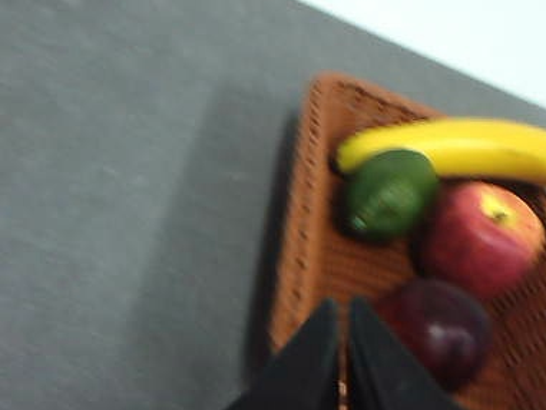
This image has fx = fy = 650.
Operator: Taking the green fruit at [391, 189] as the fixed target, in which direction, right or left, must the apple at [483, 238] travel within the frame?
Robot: left
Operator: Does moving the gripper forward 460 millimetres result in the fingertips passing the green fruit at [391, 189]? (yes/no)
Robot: yes
